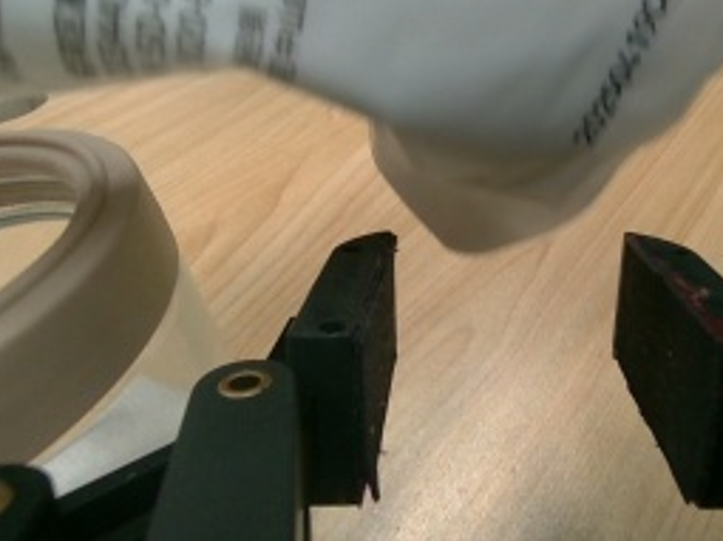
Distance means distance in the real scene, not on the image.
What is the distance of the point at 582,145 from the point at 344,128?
0.846ft

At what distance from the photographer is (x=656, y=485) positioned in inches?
5.35

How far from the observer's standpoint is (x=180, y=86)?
408 millimetres

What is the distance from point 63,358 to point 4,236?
57 millimetres

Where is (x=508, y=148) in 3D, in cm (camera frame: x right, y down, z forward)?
(1.7, -1.4, 6.8)

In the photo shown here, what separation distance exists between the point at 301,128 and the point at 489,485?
0.743 feet

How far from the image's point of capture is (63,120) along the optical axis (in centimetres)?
39.4

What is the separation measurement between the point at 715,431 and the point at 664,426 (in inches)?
0.48

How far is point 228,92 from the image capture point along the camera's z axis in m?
0.385

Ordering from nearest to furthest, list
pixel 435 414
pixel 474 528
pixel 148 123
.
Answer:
pixel 474 528 → pixel 435 414 → pixel 148 123

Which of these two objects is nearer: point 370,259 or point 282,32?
point 282,32

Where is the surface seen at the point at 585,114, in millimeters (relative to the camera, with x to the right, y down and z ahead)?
(24, -17, 64)

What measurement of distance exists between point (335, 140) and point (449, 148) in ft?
0.791

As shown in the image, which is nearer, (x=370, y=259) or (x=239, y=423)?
(x=239, y=423)

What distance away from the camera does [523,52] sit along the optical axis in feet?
0.198

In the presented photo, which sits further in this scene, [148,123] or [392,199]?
[148,123]

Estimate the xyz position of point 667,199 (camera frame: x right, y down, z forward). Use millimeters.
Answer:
(115, -26, 217)

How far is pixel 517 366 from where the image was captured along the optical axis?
17.2 centimetres

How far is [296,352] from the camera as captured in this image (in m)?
0.074

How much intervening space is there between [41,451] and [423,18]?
0.209ft

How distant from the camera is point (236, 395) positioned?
70 millimetres

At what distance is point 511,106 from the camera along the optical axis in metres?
0.064

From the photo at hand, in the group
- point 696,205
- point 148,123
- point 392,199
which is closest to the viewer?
point 696,205
